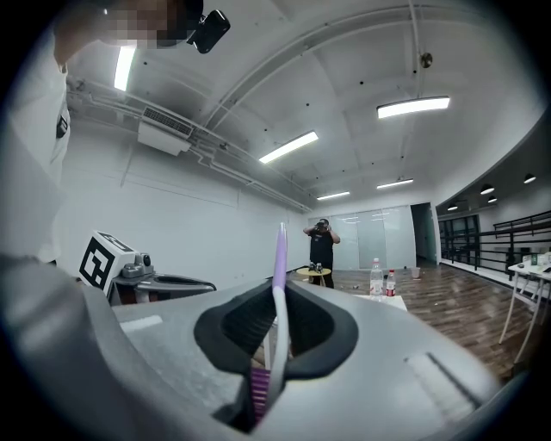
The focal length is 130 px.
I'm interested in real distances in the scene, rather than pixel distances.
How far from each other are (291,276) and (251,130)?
14.311 ft

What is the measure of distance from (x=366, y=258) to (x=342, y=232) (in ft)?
4.71

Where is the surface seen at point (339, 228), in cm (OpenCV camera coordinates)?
(254.9, 41.9, 517.0)

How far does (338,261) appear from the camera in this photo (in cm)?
494.7

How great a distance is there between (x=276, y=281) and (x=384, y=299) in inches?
39.88

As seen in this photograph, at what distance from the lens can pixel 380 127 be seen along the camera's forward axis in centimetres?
221.9

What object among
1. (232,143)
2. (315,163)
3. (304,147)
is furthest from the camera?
(315,163)

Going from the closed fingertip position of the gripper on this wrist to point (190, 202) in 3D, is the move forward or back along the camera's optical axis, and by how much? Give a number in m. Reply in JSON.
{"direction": "forward", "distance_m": 2.261}

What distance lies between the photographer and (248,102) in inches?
72.64

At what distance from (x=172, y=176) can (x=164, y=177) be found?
177 mm

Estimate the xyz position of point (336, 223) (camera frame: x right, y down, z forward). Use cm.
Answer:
(244.3, 20.4, 529.2)

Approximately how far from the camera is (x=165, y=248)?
189.9 cm

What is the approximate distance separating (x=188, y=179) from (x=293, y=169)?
3199 millimetres

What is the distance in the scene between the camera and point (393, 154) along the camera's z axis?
9.834ft

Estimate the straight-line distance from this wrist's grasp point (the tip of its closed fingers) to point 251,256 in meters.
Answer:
3.58

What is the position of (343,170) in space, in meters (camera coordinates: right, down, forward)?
(2.332, -1.761, 4.230)

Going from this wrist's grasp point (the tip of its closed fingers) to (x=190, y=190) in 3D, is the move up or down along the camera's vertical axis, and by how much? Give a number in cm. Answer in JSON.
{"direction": "up", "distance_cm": 64.3}

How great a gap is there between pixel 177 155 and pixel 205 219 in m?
1.52

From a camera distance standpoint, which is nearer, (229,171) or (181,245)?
(181,245)

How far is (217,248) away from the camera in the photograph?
2726 mm

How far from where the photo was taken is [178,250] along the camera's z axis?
6.830 feet

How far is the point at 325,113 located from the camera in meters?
2.08

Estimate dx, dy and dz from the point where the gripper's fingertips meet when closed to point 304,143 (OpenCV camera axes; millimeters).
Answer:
(410, -1271, 1790)

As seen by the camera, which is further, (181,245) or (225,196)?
(225,196)

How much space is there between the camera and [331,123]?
7.637 ft

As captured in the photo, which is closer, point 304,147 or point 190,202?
point 190,202

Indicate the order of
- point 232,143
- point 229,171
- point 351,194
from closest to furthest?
point 232,143 → point 229,171 → point 351,194
